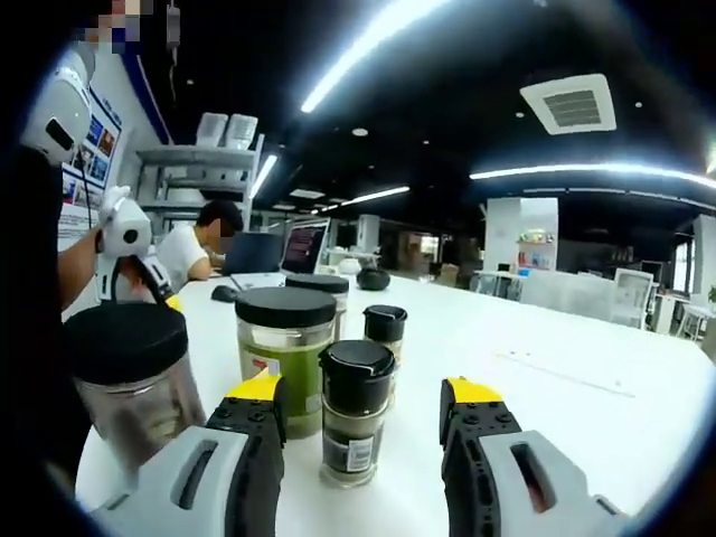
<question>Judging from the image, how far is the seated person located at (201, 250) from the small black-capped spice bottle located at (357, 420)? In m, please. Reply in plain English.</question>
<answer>Around 1.01m, point to point.</answer>
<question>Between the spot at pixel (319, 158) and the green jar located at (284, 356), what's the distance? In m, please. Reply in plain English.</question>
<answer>My estimate is 4.51m.</answer>
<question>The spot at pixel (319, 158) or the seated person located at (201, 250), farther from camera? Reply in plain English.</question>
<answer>The spot at pixel (319, 158) is the more distant one.</answer>
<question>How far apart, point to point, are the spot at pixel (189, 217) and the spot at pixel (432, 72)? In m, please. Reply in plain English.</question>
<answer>The distance is about 2.93m.</answer>
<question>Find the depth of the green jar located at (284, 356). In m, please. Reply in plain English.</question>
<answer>Somewhere near 0.15m.</answer>
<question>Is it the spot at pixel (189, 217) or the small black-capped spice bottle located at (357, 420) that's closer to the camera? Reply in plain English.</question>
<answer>the small black-capped spice bottle located at (357, 420)</answer>
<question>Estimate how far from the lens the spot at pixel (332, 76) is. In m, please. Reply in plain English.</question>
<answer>About 1.74m.</answer>
